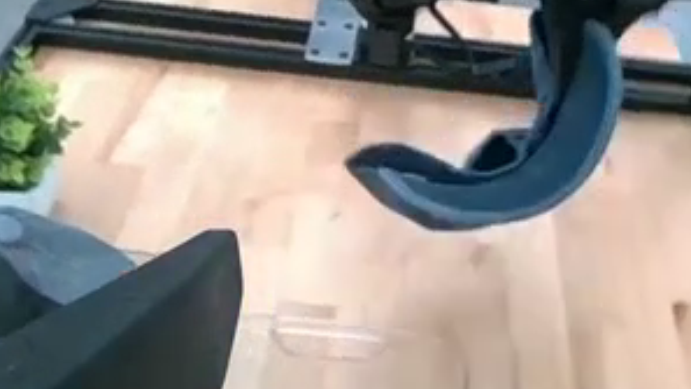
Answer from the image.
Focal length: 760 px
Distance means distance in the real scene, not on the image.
Length of the straight line joining point x=536, y=283 and point x=457, y=376?
114mm
Length of the straight line joining point x=354, y=383 and point x=596, y=334?
199mm
Length of the straight line joining point x=582, y=264 and point x=317, y=287?
230mm
Could you estimate how far point x=457, y=376 is from the camera?
575mm
how far away is point x=317, y=287 from the camera in this shot
622mm
What depth does the camera see point x=596, y=334 at?
602mm
